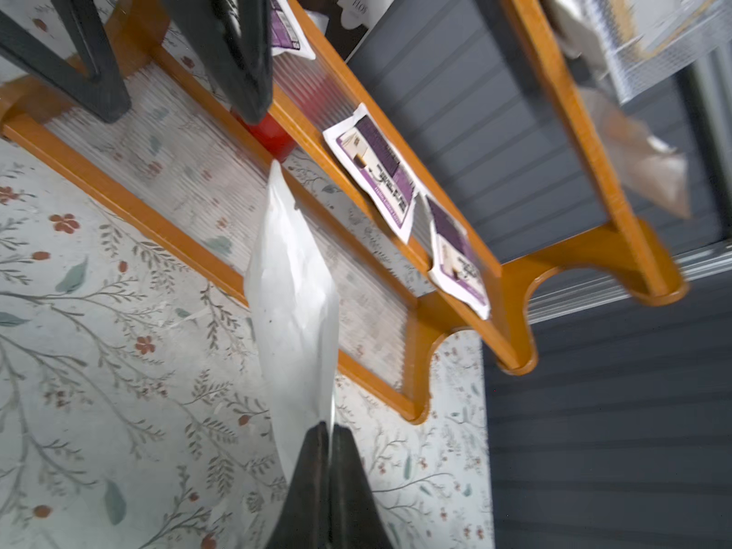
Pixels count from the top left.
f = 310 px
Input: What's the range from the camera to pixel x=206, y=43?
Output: The camera sees pixel x=206, y=43 at a depth of 75mm.
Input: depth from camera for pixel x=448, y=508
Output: Measured from the camera, pixel x=448, y=508 is 433mm away.
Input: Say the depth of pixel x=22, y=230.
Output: The distance from the camera to pixel x=22, y=230 comes out to 187mm.
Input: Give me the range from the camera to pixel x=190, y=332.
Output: Pixel x=190, y=332 lies at roughly 251mm from the camera.
